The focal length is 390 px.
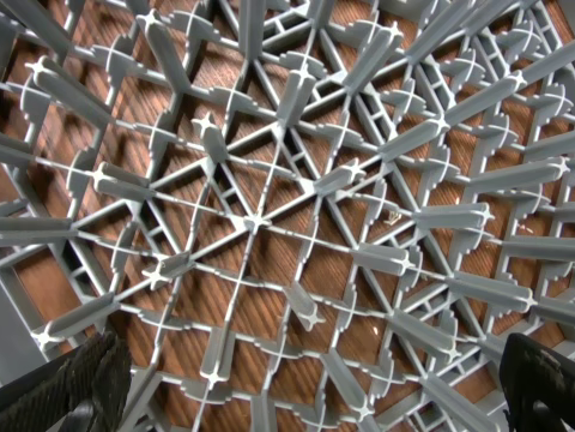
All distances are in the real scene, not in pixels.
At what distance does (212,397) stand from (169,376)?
35mm

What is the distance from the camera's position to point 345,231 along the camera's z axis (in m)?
0.269

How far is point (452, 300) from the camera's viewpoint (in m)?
0.272

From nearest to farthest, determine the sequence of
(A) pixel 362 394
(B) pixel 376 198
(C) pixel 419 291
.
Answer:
(A) pixel 362 394 → (B) pixel 376 198 → (C) pixel 419 291

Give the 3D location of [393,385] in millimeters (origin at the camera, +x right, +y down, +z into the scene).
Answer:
(78, 125, 280)

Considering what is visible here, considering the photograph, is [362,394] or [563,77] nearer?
[362,394]

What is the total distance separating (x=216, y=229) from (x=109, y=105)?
0.355ft

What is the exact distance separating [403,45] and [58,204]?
0.884 feet

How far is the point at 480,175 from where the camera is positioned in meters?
0.267

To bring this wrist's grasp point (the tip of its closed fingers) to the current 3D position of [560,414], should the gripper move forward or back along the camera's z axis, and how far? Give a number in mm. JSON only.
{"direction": "back", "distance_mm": 25}

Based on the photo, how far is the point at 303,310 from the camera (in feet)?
0.724

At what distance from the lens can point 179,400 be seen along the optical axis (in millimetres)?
267

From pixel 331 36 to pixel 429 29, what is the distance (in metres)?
0.070

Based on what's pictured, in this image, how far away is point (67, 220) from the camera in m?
0.253

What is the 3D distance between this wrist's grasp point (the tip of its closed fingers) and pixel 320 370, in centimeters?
19.7

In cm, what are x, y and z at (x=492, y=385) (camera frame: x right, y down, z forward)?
(16.0, 13.2, 28.8)

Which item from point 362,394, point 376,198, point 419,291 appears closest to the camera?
point 362,394

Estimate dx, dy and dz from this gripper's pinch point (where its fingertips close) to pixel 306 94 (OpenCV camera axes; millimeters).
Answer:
(5, -102, 121)

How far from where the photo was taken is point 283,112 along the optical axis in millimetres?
250

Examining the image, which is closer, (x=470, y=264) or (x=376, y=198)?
(x=376, y=198)

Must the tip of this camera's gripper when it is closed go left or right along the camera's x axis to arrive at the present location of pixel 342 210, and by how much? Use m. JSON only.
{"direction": "right", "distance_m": 0.033}

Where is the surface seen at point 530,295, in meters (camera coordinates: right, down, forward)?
(0.138, 0.045, 0.210)

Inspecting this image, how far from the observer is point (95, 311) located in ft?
0.767

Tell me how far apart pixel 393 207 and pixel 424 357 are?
113mm

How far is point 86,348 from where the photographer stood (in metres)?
0.084

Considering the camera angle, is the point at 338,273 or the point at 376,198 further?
the point at 338,273

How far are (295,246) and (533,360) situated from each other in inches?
8.12
